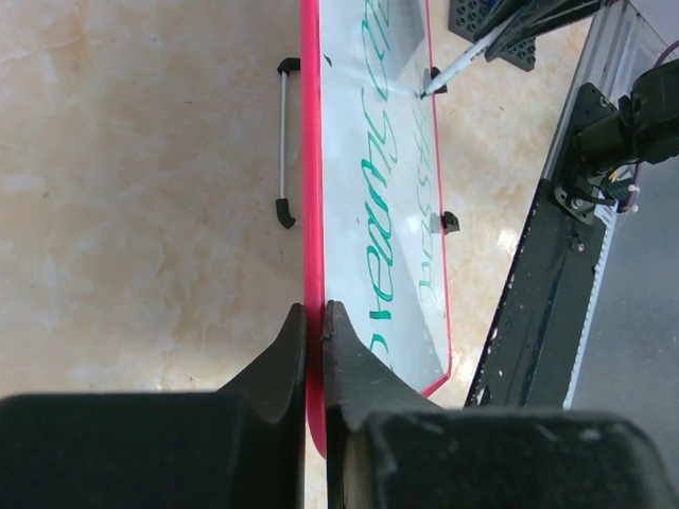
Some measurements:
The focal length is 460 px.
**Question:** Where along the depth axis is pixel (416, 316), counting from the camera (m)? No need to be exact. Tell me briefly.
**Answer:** Pixel (416, 316) sits 0.29 m from the camera.

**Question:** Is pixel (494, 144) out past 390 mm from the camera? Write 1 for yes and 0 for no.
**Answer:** 1

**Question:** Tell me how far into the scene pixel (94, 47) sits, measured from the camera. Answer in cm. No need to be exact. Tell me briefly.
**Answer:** Pixel (94, 47) has a depth from the camera of 34 cm.

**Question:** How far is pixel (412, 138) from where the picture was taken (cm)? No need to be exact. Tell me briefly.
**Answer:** Pixel (412, 138) appears at a camera distance of 32 cm.

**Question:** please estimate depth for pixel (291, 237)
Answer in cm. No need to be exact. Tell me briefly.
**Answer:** Along the camera's viewing axis, pixel (291, 237) is 39 cm out.

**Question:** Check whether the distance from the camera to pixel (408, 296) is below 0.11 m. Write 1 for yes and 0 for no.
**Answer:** 0

